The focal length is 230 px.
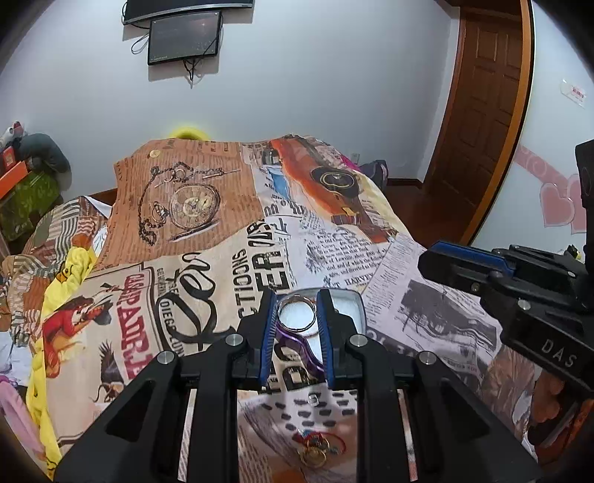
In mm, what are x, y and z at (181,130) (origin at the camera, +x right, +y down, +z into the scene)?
(-682, -640, 1109)

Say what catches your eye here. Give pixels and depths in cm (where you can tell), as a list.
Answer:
- purple heart-shaped tin (297, 340): 20.5 cm
- silver ring (297, 316)
- bedspread (123, 334): 19.4 cm

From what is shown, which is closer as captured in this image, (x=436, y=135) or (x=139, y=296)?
(x=139, y=296)

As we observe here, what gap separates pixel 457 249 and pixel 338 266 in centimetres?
21.6

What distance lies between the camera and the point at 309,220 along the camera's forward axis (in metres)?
0.47

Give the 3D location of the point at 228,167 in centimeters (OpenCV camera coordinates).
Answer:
(-18.7, -19.4, 57.8)

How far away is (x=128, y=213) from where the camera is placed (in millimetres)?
453

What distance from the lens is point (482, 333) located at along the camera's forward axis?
0.709ft

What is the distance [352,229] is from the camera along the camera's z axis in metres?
0.40

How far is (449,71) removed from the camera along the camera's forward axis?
4.150 feet

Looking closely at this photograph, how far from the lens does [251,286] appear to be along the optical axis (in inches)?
10.76

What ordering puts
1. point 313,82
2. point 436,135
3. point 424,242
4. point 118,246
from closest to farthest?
point 118,246
point 313,82
point 424,242
point 436,135

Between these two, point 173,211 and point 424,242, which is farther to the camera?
point 424,242

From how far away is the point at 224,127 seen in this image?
121.8 centimetres

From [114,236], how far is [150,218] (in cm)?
11.7

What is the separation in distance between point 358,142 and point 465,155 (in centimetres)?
96.0

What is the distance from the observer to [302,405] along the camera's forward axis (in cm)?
16.7

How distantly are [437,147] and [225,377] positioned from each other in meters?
2.30
